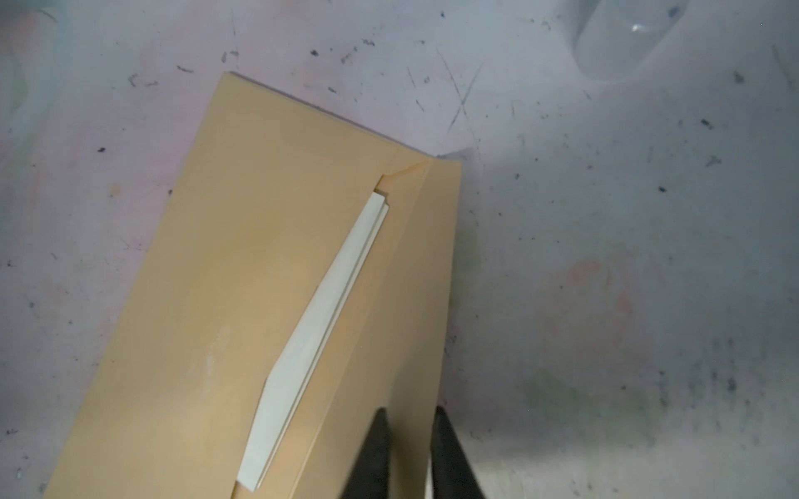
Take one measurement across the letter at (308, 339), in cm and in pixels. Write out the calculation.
Real size ≈ 1.5 cm
Edges: (293, 332), (324, 346)
Size in the image = sqrt((324 - 293)^2 + (346 - 332)^2) = 34 px
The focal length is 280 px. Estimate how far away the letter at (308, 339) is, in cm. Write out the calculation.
Depth = focal length * real size / size in the image = 280 * 1.5 / 34 = 12.4 cm
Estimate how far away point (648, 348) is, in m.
0.107
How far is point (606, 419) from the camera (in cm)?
10.7
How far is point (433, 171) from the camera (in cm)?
12.2
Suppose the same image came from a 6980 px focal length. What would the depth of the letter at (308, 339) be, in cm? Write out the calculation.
Depth = focal length * real size / size in the image = 6980 * 1.5 / 34 = 307.9 cm
